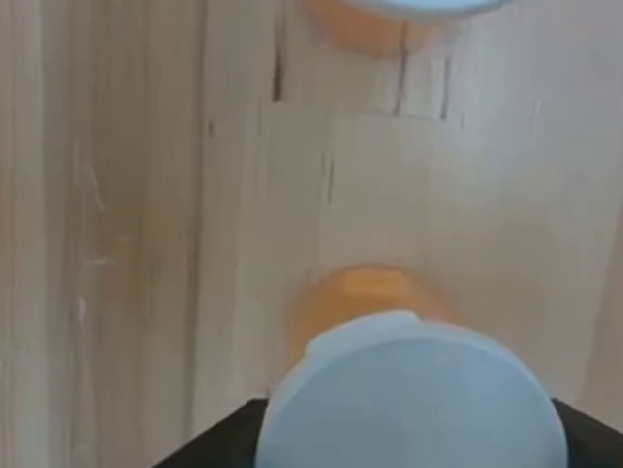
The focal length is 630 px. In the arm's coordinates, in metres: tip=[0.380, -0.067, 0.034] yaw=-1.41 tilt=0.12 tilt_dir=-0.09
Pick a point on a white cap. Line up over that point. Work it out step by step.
White cap: pixel (410, 465)
Where the gripper would land: (404, 423)
Gap right in the picture ≈ -0.003 m
Gap up in the picture ≈ 0.007 m, after correcting for the viewing angle (in raw pixels, the point is below the landing spot)
Picture right, in the arm's axes = (cos(yaw), sin(yaw)) = (cos(-1.41), sin(-1.41)) = (0.160, -0.987)
Picture up, in the arm's axes = (-sin(yaw), cos(yaw)) = (0.987, 0.160)
Move = gap right × picture right + gap up × picture up = -0.003 × (0.160, -0.987) + 0.007 × (0.987, 0.160) = (0.006, 0.004) m
New position = tip + move = (0.380, -0.067) + (0.006, 0.004) = (0.386, -0.063) m
Distance to move = √(0.006² + 0.004²) = 0.007 m
Lined up already (within 0.02 m)? 0.007 < 0.02, so yes
